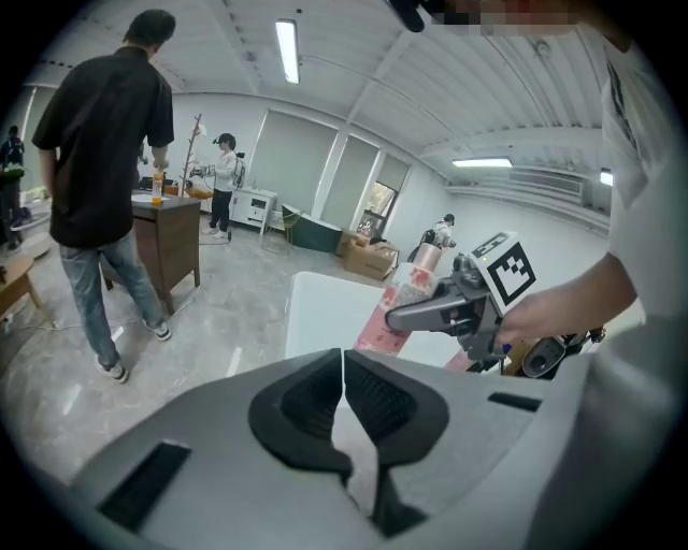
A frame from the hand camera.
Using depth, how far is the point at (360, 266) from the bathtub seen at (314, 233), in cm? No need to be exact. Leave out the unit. 113
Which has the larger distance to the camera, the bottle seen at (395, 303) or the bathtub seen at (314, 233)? bathtub
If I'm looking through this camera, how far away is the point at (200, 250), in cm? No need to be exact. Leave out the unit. 169
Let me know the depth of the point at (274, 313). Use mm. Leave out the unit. 1359
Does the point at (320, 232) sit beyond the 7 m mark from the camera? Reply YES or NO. NO
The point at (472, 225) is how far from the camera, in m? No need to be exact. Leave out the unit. 3.26
